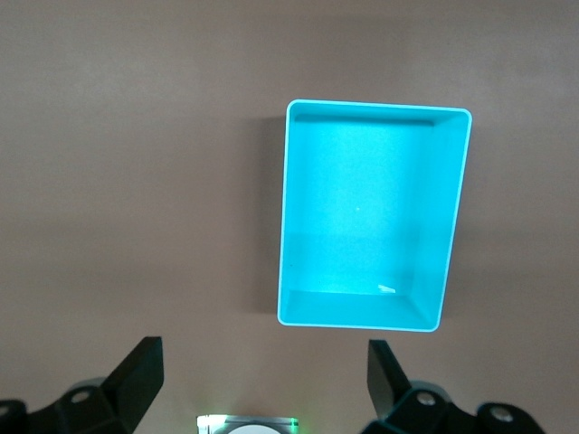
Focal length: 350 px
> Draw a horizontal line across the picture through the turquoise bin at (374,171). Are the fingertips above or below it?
below
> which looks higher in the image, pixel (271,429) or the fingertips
the fingertips
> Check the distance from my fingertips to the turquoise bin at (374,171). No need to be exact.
17 inches
